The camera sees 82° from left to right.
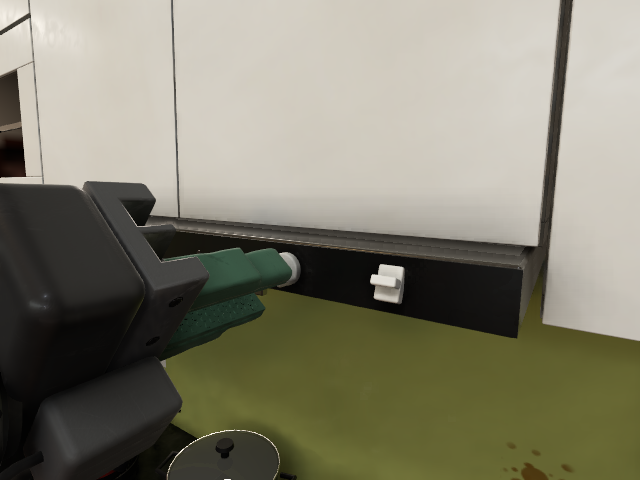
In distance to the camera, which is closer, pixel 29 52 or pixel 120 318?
pixel 120 318

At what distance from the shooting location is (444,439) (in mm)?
630

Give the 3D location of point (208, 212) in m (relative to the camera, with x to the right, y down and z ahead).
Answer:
(-0.118, -0.029, 0.390)

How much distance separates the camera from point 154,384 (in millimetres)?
123

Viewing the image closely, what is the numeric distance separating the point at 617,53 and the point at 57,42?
0.664 metres

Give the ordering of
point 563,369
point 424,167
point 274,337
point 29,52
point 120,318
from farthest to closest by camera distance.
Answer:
point 274,337
point 29,52
point 563,369
point 424,167
point 120,318

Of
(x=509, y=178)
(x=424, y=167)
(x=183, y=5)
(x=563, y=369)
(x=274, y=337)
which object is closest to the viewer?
(x=509, y=178)

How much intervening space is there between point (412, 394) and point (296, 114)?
54.3 centimetres

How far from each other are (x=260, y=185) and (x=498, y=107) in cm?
20.6

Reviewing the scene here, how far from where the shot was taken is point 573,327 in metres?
0.221

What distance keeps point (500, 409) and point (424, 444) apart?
15.7 cm

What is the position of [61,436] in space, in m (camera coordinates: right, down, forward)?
(-0.069, 0.053, 0.099)

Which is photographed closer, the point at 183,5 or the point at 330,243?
the point at 330,243

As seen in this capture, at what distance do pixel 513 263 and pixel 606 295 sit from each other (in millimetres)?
67

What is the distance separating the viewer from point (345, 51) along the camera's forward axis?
0.285 m

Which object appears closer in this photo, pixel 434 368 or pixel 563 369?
pixel 563 369

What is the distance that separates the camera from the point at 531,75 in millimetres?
220

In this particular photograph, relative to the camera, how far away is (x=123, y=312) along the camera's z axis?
9.8 centimetres

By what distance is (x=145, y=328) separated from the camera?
4.48 inches

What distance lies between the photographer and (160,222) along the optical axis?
403 mm

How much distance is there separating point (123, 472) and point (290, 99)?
38.43 inches

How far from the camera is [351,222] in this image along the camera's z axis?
0.974 ft

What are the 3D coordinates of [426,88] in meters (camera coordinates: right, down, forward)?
(0.073, -0.104, 0.254)
